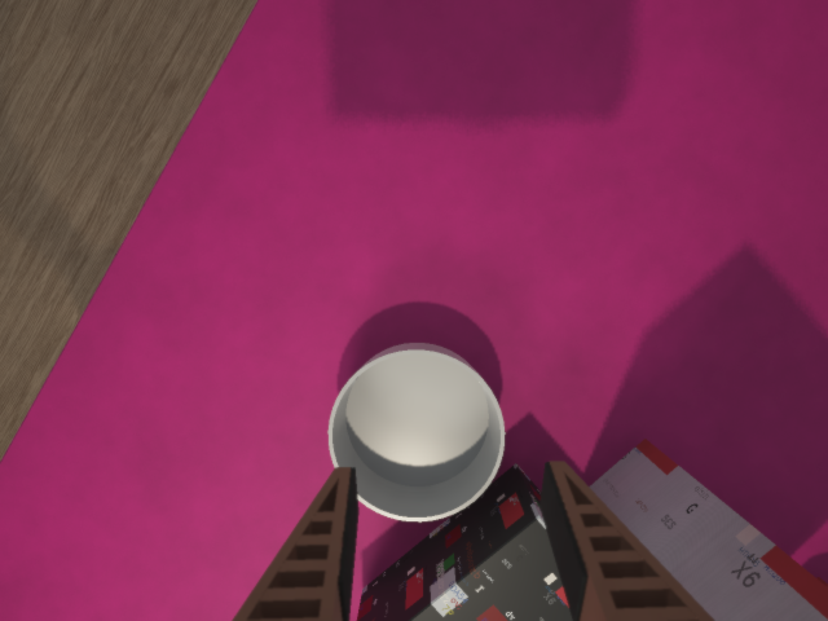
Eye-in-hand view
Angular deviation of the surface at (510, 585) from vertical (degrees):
90
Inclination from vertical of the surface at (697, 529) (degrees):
0
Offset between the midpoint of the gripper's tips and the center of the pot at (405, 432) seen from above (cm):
5
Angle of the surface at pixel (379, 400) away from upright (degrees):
90
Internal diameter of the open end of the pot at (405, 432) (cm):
10
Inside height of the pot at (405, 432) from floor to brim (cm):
4
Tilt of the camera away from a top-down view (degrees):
6
